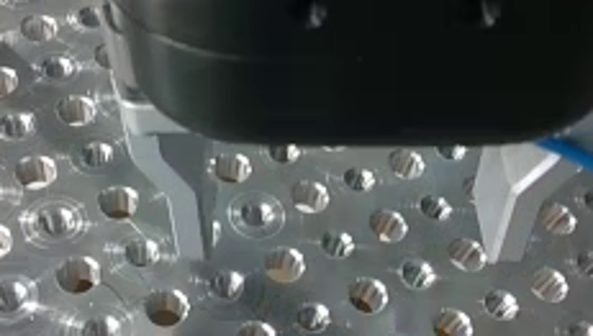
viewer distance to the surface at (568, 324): 180 millimetres.
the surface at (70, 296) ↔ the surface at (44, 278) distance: 7 millimetres.
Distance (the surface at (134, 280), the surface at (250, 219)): 31 millimetres.
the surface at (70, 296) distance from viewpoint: 162 millimetres.
